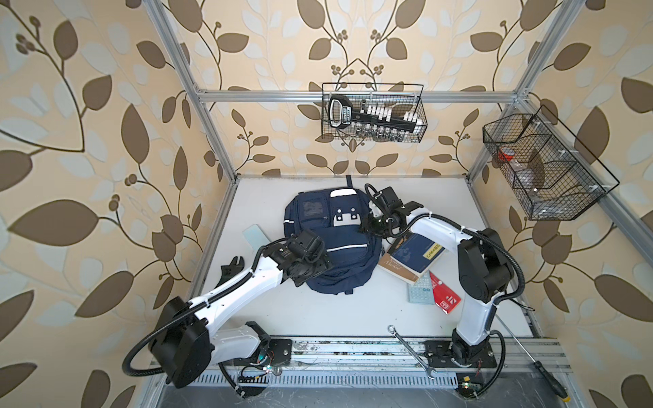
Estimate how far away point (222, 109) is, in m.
1.006
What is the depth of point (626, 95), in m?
0.601
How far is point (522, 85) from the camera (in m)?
0.890
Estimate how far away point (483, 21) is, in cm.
76.9
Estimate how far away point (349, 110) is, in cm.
85.5
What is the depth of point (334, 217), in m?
1.018
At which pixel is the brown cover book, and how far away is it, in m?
(389, 265), 0.911 m
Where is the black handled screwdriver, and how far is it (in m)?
(557, 387), 0.682 m
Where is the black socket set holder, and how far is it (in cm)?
(375, 123), 87.6 cm
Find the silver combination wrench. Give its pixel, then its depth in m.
(391, 328), 0.797 m
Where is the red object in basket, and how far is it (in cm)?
(505, 155), 82.3 cm
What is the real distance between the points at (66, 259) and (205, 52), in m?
0.712
